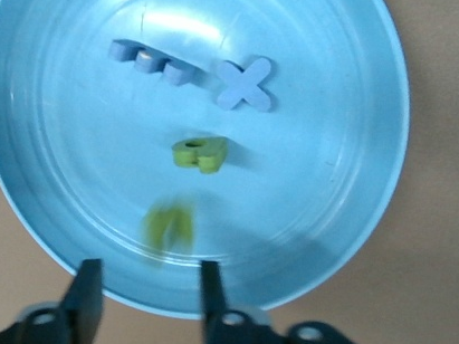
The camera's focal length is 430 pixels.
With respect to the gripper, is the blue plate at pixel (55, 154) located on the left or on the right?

left

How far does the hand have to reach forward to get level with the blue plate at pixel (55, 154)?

2.9 inches

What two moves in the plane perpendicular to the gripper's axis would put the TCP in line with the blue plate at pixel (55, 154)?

left: 2.2 inches and up: 1.8 inches

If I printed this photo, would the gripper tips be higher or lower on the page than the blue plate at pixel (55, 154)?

lower

